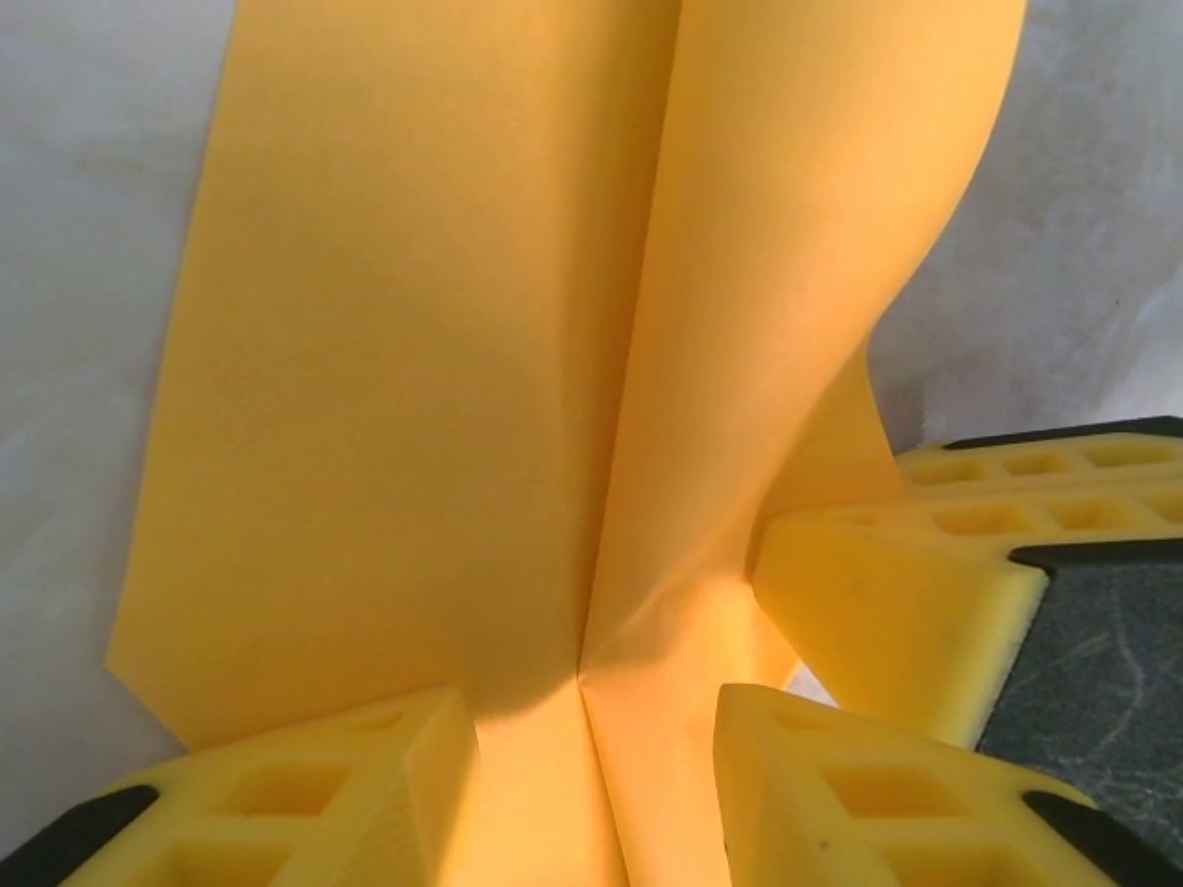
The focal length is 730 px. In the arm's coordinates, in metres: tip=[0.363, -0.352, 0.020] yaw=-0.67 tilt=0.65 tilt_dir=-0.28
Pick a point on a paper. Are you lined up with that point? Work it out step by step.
Paper: pixel (416, 309)
Where the gripper would land if lowered straight down: (558, 692)
Gap right in the image ≈ -0.018 m
Gap up in the image ≈ 0.052 m
Image right, in the arm's axes = (cos(yaw), sin(yaw)) = (cos(-0.67), sin(-0.67)) = (0.784, -0.621)
Image up, in the arm's axes = (-sin(yaw), cos(yaw)) = (0.621, 0.784)
Move = gap right × image right + gap up × image up = -0.018 × (0.784, -0.621) + 0.052 × (0.621, 0.784) = (0.018, 0.052) m
Goal = tip + move = (0.363, -0.352) + (0.018, 0.052) = (0.381, -0.300) m
Length of the move = √(0.018² + 0.052²) = 0.055 m
Lined up (within 0.02 m)? 0.055 ≥ 0.02, so no
